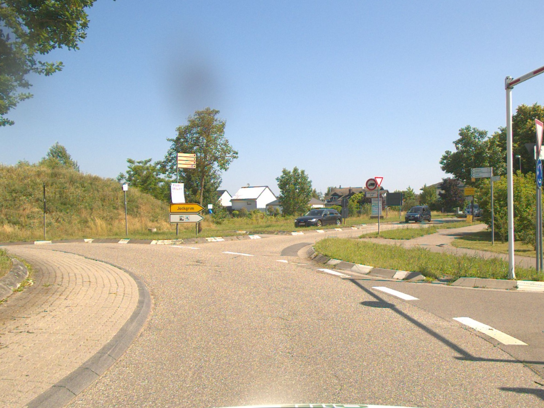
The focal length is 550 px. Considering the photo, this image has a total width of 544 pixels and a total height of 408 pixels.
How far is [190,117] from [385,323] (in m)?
20.3

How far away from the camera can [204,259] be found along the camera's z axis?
15484 mm

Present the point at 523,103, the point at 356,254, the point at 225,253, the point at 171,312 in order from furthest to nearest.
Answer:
the point at 523,103 → the point at 225,253 → the point at 356,254 → the point at 171,312

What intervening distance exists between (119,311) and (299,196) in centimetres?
5420

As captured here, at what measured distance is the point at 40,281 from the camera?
9832 mm

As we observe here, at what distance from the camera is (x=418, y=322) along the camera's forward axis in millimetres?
7070

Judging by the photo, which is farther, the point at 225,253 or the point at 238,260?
the point at 225,253

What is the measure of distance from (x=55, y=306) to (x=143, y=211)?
33.1m

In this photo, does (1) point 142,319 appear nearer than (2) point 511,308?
Yes

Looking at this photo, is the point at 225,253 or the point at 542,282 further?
the point at 225,253

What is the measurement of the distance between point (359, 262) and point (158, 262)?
5.19 meters

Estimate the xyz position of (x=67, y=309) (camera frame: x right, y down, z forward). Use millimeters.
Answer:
(-2748, 1360, 7531)

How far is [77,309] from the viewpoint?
24.9 feet

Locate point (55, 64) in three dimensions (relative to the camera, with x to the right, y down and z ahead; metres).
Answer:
(-2.72, -1.68, 7.02)

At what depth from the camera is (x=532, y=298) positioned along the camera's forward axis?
29.9 ft

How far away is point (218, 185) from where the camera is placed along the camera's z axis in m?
56.5

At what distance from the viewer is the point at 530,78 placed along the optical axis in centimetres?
1010

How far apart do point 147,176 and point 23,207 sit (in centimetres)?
2703

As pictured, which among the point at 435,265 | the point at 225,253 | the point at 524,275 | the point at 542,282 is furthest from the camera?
the point at 225,253

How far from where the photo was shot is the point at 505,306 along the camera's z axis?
8243 millimetres

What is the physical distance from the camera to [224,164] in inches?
980

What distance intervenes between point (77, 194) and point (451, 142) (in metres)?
33.8

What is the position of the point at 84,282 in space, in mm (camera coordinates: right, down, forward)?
(-3339, 1325, 9934)
